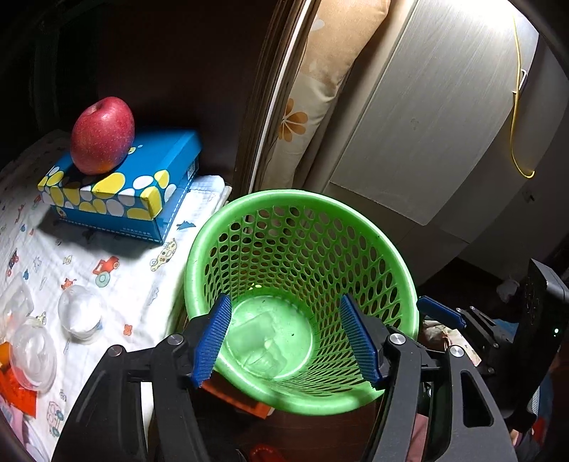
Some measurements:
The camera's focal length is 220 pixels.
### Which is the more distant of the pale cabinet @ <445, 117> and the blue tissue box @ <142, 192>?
pale cabinet

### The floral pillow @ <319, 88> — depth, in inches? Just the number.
17.5

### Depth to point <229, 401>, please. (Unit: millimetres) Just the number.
358

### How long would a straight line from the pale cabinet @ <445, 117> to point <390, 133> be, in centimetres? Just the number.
15.6

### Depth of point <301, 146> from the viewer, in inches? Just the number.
23.3

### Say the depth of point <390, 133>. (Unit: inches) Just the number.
16.8

